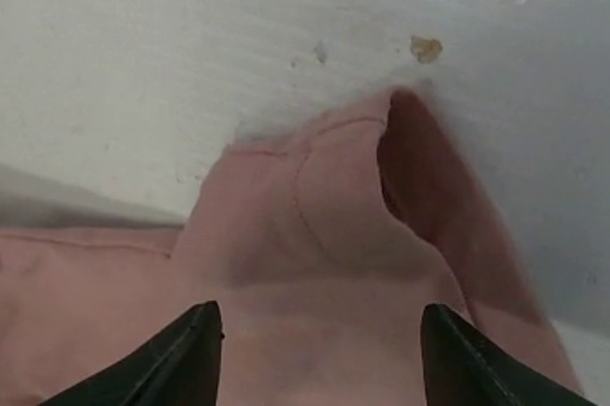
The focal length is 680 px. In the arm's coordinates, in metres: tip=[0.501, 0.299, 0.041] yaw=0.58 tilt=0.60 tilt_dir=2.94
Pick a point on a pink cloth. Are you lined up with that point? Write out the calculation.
Pink cloth: pixel (325, 232)
Spot straight below the gripper: (346, 278)
Error right in the image: about -0.005 m
Error up in the image: about 0.013 m
Image right, in the arm's axes = (cos(yaw), sin(yaw)) = (cos(0.58), sin(0.58)) = (0.836, 0.548)
Image up, in the arm's axes = (-sin(yaw), cos(yaw)) = (-0.548, 0.836)
Move = error right * image right + error up * image up = -0.005 * (0.836, 0.548) + 0.013 * (-0.548, 0.836) = (-0.011, 0.008) m
New position = tip + move = (0.501, 0.299) + (-0.011, 0.008) = (0.490, 0.307) m
Length of the move = sqrt((-0.011)^2 + 0.008^2) = 0.014 m
Lined up (within 0.02 m)? 0.014 < 0.02, so yes
